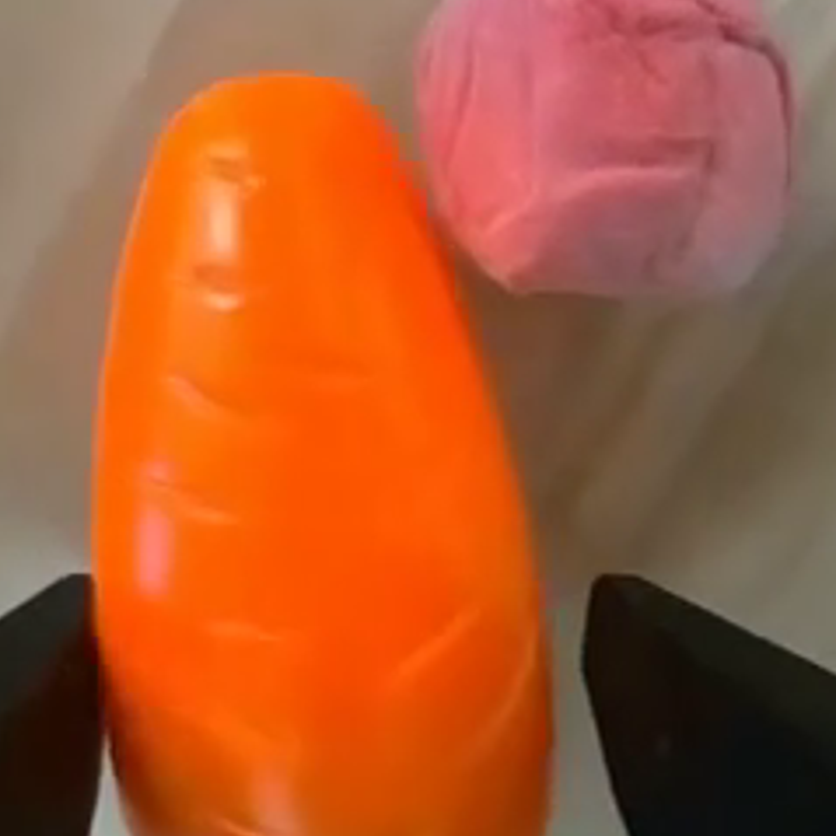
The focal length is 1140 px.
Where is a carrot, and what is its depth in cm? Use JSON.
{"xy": [316, 582], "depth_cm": 8.5}
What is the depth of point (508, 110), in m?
0.083
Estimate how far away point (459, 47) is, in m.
0.087
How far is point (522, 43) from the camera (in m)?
0.082
